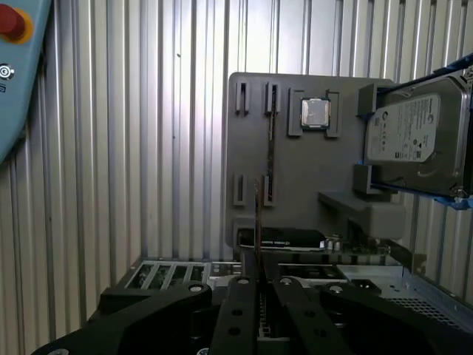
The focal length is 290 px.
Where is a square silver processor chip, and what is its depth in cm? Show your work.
Location: (315, 109)
Edges: (315, 98), (315, 128)
Size in pixels = 128 - 98 = 30 px
Actual size ≈ 3.4 cm
Distance from the camera = focal length * actual size / size in pixels = 290 * 3.4 / 30 = 32.9 cm
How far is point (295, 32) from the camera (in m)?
0.353
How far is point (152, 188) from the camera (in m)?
0.364
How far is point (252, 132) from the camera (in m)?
0.352
